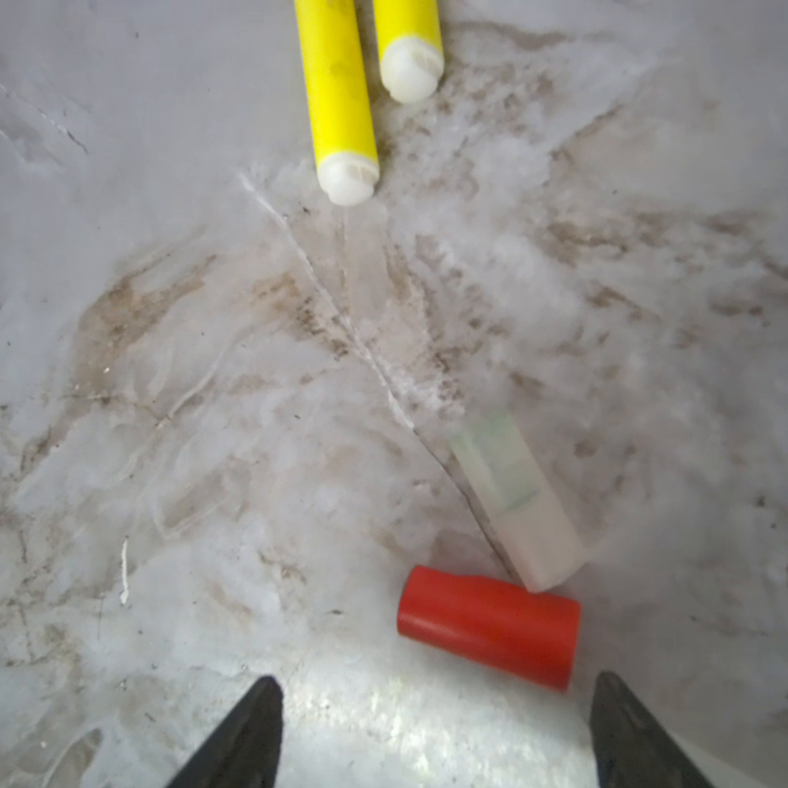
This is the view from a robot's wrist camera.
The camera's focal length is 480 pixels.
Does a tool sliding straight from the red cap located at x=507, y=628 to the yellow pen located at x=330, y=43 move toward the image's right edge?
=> No.
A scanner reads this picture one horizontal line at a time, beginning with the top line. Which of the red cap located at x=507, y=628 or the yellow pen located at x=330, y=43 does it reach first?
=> The yellow pen.
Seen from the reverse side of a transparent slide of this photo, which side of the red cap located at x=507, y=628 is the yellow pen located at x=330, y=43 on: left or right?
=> Right.
